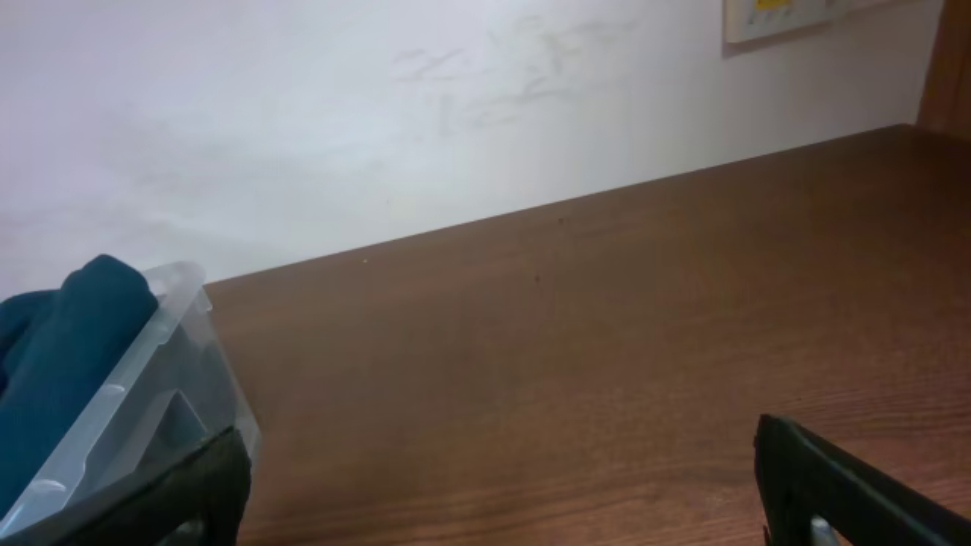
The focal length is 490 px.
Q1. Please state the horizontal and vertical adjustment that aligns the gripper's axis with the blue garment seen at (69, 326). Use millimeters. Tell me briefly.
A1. Shift 187 mm to the left and 43 mm down.

